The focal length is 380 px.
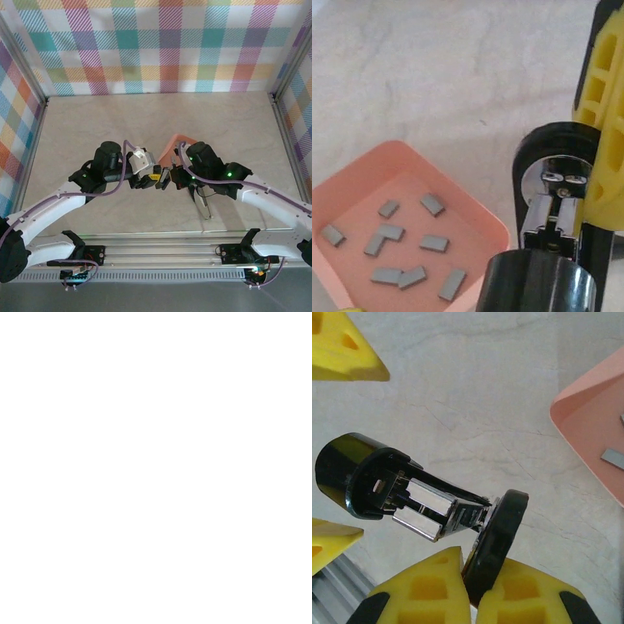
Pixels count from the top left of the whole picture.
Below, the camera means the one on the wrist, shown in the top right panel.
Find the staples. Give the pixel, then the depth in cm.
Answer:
[433,244], 33.7 cm

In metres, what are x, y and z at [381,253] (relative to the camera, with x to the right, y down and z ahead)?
(-0.079, 0.090, 0.346)

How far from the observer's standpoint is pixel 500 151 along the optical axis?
0.41 m

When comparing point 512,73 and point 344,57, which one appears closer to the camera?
point 512,73

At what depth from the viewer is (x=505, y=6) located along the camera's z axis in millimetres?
619

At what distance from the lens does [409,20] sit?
2.114ft

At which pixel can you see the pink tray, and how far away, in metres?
[321,272], 0.312 metres

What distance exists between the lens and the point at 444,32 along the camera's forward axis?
599 mm

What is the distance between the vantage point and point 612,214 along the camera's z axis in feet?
0.36

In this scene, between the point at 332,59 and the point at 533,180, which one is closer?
the point at 533,180

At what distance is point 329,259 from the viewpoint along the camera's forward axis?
35.2 centimetres

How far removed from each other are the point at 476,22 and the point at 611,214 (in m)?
0.54

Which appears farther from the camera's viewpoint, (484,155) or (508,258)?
(484,155)

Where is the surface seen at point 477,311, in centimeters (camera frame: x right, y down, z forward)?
(0.2, 3.6, 8.4)

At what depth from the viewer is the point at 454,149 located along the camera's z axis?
42.1 centimetres

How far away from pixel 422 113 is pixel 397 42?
0.18m

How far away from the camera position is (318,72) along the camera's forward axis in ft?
1.92

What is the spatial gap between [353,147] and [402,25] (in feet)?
0.90

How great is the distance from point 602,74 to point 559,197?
0.136ft
